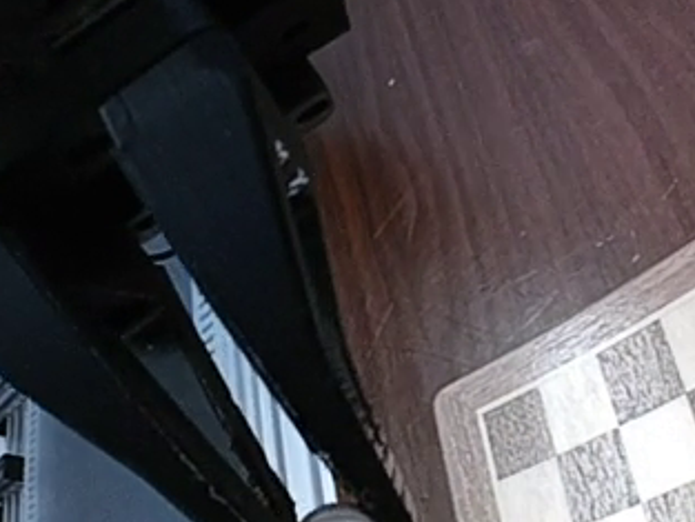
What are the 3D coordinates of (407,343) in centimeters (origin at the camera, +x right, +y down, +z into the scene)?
(3.1, 4.3, 39.5)

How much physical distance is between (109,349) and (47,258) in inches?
0.64

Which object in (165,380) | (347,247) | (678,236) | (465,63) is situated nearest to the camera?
(165,380)

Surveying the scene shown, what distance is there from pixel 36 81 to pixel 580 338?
24.1 centimetres

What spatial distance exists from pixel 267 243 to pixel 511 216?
281mm

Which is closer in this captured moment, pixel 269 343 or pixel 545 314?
pixel 269 343

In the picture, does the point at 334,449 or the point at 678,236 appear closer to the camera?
the point at 334,449

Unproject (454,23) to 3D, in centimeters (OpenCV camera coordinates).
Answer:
(6.4, -14.2, 43.4)

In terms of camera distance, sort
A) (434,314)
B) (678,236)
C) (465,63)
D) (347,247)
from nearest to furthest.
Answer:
(678,236)
(434,314)
(465,63)
(347,247)

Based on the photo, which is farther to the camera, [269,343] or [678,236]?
[678,236]

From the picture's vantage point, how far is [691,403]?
0.245 m

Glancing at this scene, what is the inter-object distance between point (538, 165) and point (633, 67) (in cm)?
6.7

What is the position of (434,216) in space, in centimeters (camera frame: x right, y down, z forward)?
(4.7, -2.4, 40.6)

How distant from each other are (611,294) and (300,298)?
8.31 inches

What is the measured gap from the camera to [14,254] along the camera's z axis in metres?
0.097

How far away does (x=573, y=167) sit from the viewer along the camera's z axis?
1.126 feet

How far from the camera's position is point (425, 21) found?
18.02 inches

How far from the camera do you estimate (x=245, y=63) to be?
0.315 ft

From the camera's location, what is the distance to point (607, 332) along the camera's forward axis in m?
0.279

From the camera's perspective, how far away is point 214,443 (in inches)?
5.09

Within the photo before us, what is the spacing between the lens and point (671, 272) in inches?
10.39

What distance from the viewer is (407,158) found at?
17.17 inches
